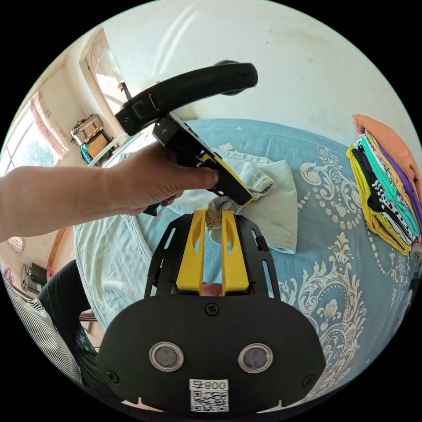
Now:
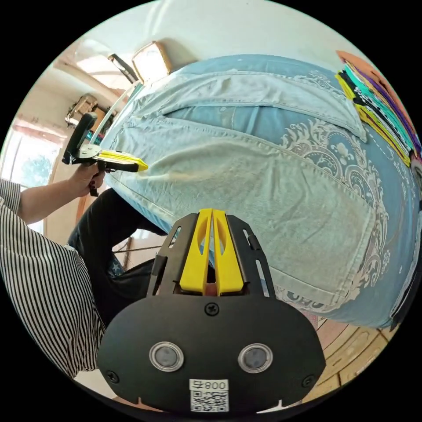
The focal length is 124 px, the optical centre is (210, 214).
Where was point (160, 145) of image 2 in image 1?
[120, 251]
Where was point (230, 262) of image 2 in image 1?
moved
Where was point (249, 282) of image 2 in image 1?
on the gripper
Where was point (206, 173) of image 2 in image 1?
hidden
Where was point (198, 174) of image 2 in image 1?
hidden
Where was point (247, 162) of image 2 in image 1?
hidden
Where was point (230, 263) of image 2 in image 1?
moved
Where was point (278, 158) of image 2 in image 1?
hidden
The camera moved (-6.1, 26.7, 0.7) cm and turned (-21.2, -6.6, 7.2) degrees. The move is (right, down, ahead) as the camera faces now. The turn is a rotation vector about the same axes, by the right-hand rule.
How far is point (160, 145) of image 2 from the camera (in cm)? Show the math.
Same point in image 1: (120, 251)
Lens distortion: too large to triangulate
Depth by eye ≈ 38.1 cm
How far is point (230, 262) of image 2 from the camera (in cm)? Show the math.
Same point in image 1: it moved, so can't triangulate
Depth by eye ≈ 7.2 cm
